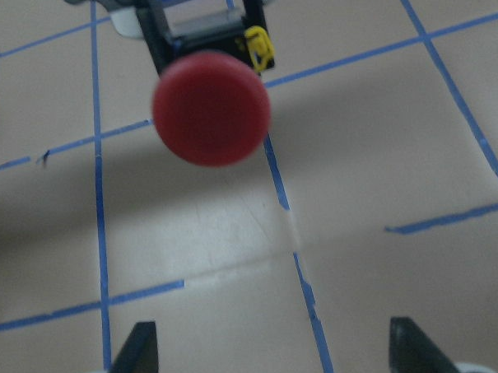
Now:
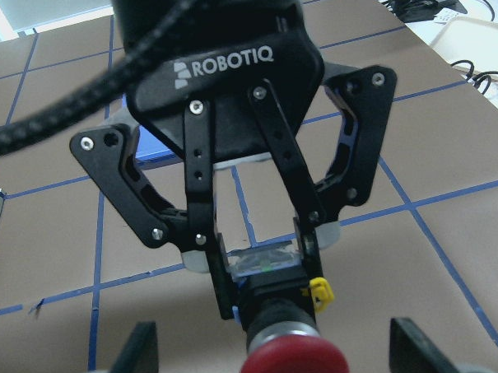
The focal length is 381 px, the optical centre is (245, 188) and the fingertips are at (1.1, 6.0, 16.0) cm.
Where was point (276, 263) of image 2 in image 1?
[216, 22]
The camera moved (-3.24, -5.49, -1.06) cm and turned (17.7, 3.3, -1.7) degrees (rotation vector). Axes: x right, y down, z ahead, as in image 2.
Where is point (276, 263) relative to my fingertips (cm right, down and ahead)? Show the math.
Match in image 1: (216, 22)
Lens distortion: small
Without the rotation = (216, 22) rotated by (-17.7, -3.3, 1.7) degrees = (200, 147)
Parallax in y = 147 - 263 = -116 px
Pixels from centre = 147 - 188 = -41 px
Depth = (focal length · move down - pixels from centre · move ahead) / parallax = (381 · (-5.49) - (-41) · (-1.06)) / (-116) = (-2091.69 - 43.46) / (-116) = -2135.15 / (-116) = 18.4 cm
Right of the camera = (x - centre x) · depth / focal length = (276 - 245) · 18.4 / 381 = 1.5 cm
Down from the camera = (y - centre y) · depth / focal length = (263 - 188) · 18.4 / 381 = 3.6 cm
From the fingertips = (right, down, depth) - fingertips = (1.5, 3.6, 18.4) - (1.1, 6.0, 16.0) = (0.4, -2.4, 2.4) cm
Would closing now pinch that exact spot? no
